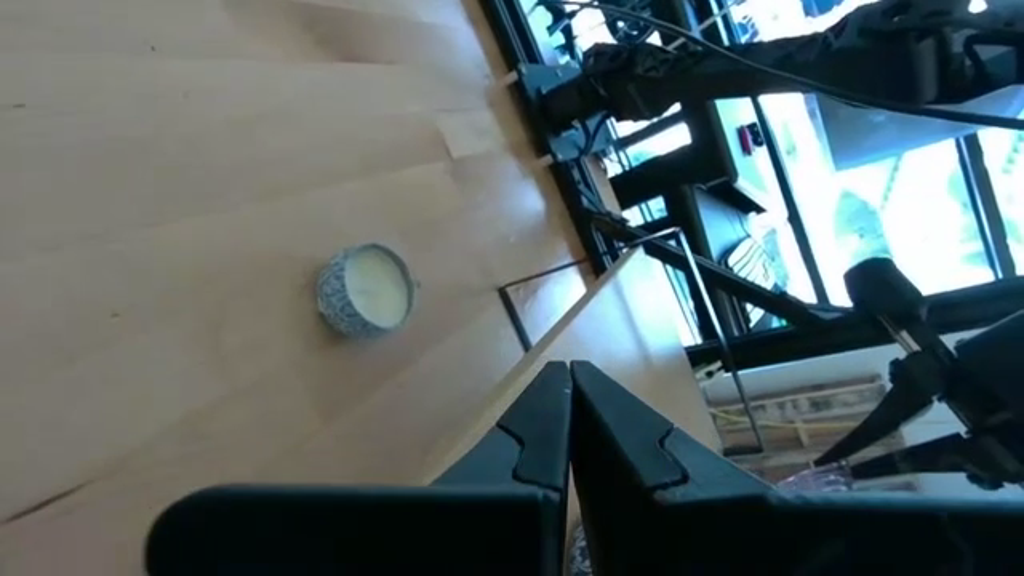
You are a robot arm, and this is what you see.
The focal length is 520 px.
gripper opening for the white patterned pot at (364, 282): 7 cm
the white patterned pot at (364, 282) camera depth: 33 cm
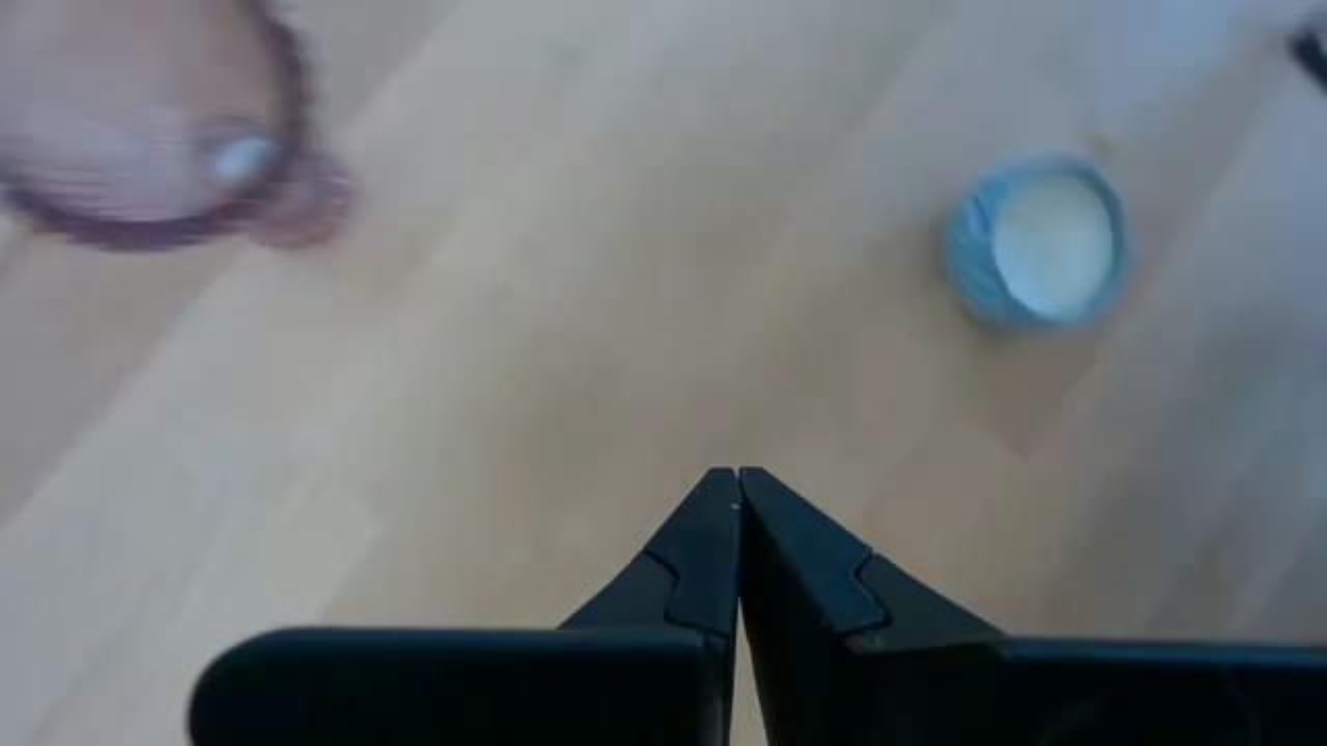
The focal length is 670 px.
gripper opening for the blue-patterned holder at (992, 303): 7 cm
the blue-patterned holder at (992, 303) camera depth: 25 cm
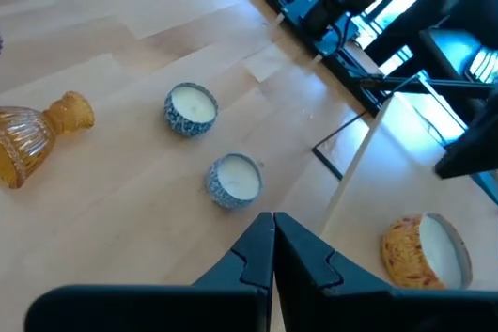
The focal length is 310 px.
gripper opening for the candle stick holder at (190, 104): 6 cm
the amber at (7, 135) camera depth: 22 cm
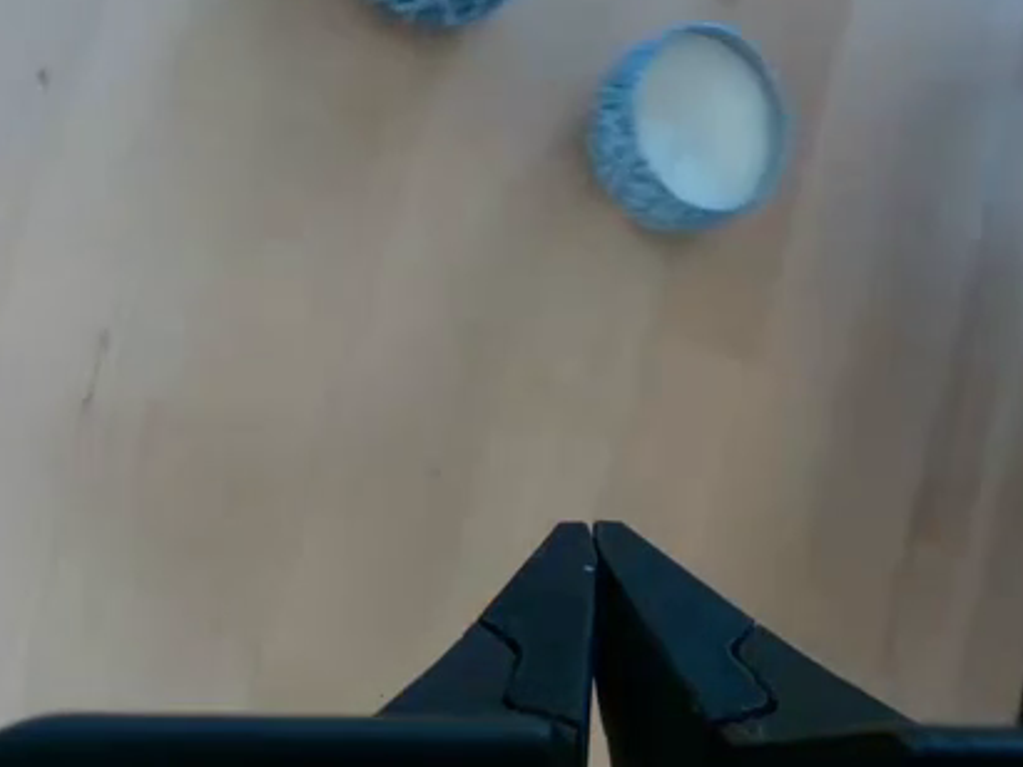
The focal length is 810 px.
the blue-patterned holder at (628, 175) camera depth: 25 cm
